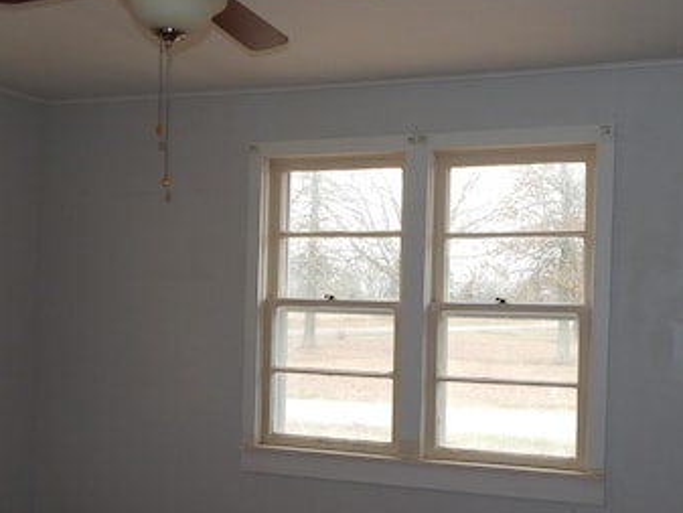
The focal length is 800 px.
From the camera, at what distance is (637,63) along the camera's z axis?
3416 millimetres

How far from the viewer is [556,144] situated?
358 cm

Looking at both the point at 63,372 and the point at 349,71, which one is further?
the point at 63,372

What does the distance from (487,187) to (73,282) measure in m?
2.38

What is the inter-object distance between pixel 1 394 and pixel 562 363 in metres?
3.00

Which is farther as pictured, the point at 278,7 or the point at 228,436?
the point at 228,436

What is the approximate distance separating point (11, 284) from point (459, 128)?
8.51ft

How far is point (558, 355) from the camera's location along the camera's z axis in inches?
140

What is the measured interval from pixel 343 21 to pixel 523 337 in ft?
5.29

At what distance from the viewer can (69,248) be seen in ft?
15.2

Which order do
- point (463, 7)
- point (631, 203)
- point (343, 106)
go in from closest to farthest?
point (463, 7) → point (631, 203) → point (343, 106)

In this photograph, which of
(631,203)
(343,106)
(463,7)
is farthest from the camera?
(343,106)

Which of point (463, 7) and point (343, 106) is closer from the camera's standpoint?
point (463, 7)

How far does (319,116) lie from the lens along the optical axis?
4070mm

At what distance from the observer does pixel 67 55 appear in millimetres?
3767

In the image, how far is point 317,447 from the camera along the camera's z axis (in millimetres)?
4009

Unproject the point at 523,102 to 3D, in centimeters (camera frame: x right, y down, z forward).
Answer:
(84, -70, 363)

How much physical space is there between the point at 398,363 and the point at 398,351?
0.19 feet

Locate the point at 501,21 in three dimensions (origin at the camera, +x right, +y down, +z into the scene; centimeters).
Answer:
(60, -88, 298)

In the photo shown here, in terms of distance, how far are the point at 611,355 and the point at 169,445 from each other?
7.71 ft

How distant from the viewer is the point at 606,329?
3.40 meters

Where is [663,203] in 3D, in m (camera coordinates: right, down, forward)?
(1.39, -0.23, 3.34)

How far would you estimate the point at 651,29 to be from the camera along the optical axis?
298 cm
